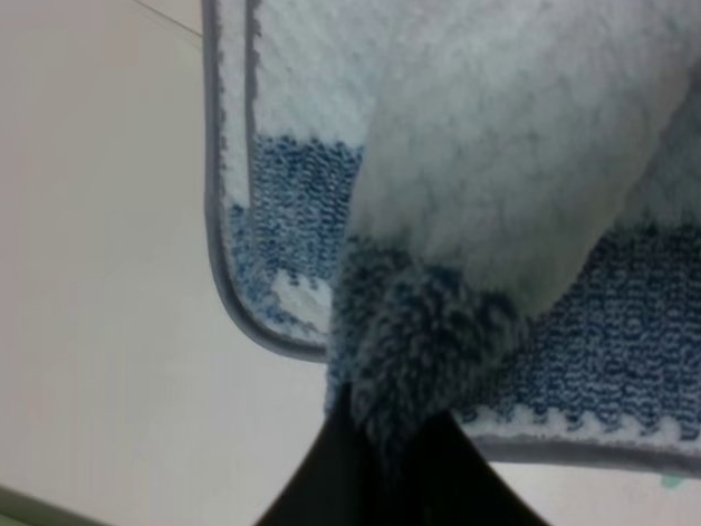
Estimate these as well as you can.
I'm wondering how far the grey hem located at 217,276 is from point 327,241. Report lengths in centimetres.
The vector from point 327,241 to the grey hem located at 217,276 has a length of 5.2 cm.
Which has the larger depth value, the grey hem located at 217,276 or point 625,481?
Checking the grey hem located at 217,276 against point 625,481, the farther from the camera turns out to be the grey hem located at 217,276.
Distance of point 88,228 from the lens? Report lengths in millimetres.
Point 88,228 lies at roughly 259 mm from the camera.
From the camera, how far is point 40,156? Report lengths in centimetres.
The range from the camera to point 40,156 is 26.0 cm.
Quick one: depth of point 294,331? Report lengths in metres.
In this image, the depth of point 294,331 is roughly 0.230 m.
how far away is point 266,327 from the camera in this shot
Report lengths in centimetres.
Point 266,327 sits 23.5 cm from the camera.
